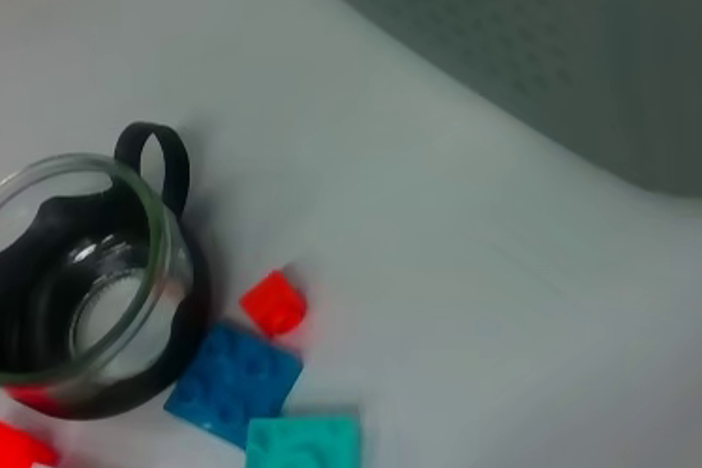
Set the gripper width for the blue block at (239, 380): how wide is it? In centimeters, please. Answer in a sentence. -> Measured across, the blue block at (239, 380) comes to 3.2 centimeters.
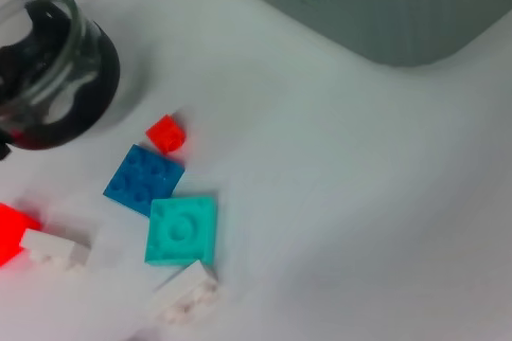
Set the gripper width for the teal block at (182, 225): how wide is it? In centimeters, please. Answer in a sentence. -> Measured across, the teal block at (182, 225) comes to 3.3 centimeters.
